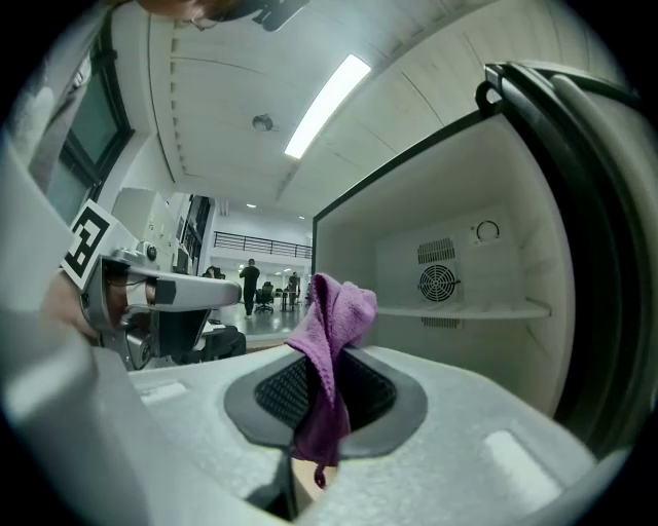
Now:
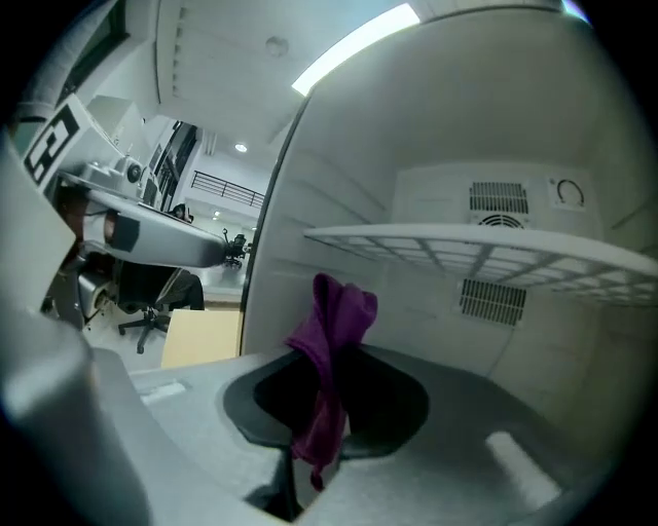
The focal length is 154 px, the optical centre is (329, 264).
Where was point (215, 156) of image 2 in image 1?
[230, 215]
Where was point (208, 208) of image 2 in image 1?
[232, 262]
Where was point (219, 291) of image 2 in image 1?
[259, 338]
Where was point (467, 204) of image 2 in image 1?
[417, 261]
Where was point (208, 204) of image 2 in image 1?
[232, 260]
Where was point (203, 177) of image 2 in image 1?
[223, 236]
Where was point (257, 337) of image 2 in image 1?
hidden
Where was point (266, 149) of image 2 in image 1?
[276, 205]
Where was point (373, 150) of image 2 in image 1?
[355, 243]
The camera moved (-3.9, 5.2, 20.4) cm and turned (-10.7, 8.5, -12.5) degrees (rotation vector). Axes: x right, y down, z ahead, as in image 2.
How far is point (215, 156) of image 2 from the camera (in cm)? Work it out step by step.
Match in image 1: (230, 215)
Lens distortion: too large to triangulate
Depth by eye ≈ 303.7 cm
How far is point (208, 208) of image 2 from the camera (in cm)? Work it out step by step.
Match in image 1: (232, 262)
Lens distortion: too large to triangulate
Depth by eye ≈ 346.5 cm
